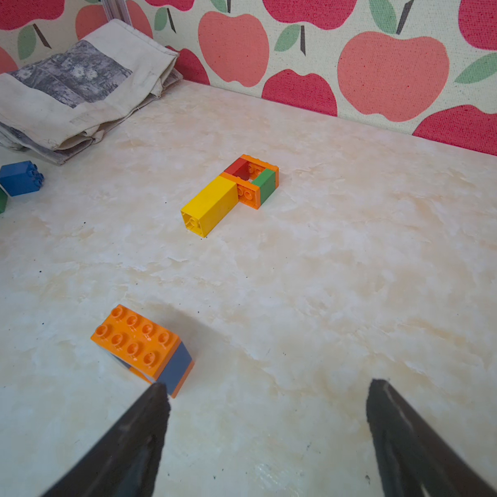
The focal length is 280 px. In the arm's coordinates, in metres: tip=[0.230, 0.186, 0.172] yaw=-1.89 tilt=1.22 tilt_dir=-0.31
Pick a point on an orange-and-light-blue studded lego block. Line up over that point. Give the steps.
Orange-and-light-blue studded lego block: at (140, 345)
Spot straight below the gripper: (272, 467)
Gap right in the picture: about -0.100 m
Gap up in the picture: about 0.063 m
Picture right, in the arm's axes = (cos(yaw), sin(yaw)) = (cos(-1.89), sin(-1.89)) = (-0.314, -0.949)
Picture up, in the arm's axes = (-sin(yaw), cos(yaw)) = (0.949, -0.314)
Move = gap right * picture right + gap up * picture up = -0.100 * (-0.314, -0.949) + 0.063 * (0.949, -0.314) = (0.091, 0.075) m
Target = tip + move = (0.230, 0.186) + (0.091, 0.075) = (0.321, 0.261) m
Distance to move = sqrt(0.091^2 + 0.075^2) = 0.118 m
Lined up to begin with (within 0.02 m)? 0.118 >= 0.02, so no
